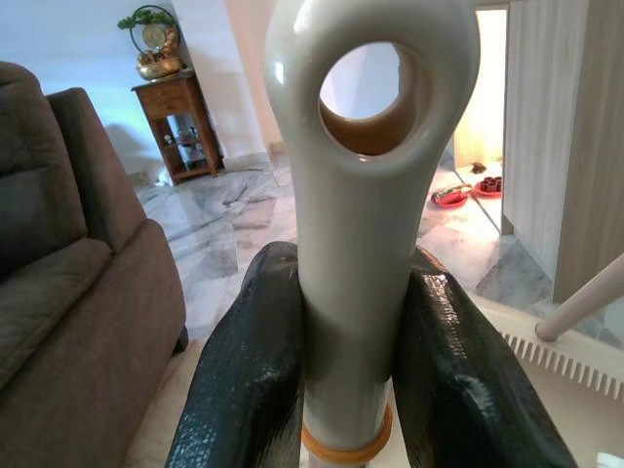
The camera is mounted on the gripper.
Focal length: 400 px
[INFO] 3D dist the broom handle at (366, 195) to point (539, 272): 54.5in.
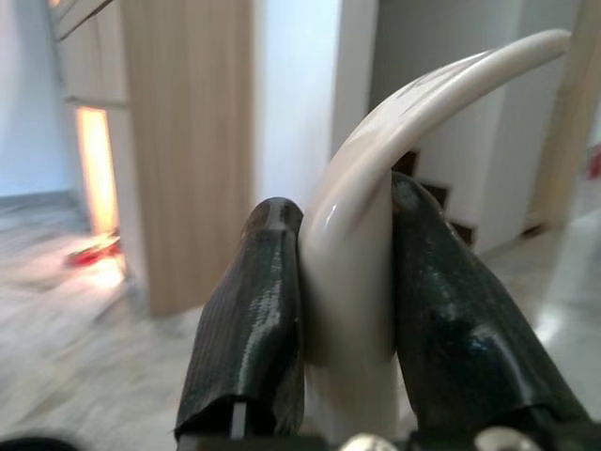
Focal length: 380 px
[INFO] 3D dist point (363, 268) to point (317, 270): 0.3in.
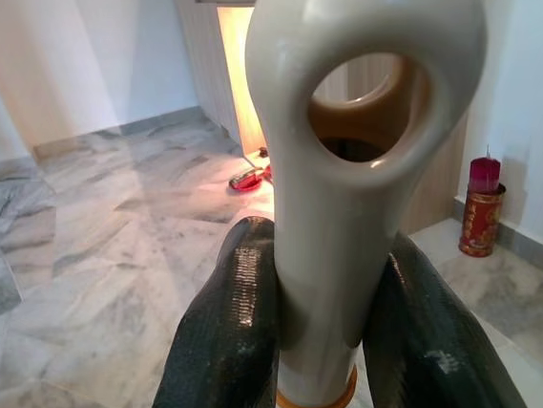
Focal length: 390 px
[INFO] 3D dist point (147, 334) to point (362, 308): 46.0in.
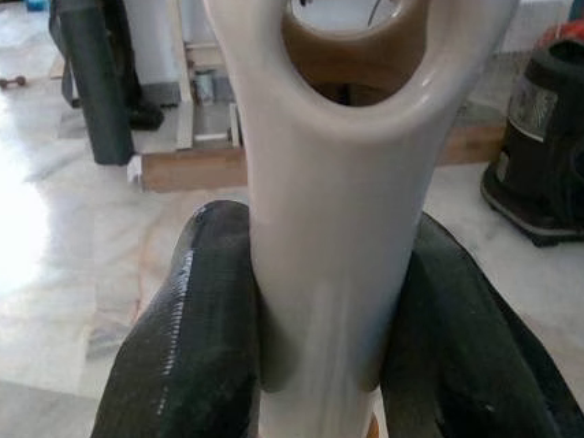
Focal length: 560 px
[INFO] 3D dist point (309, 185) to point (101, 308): 46.5in.
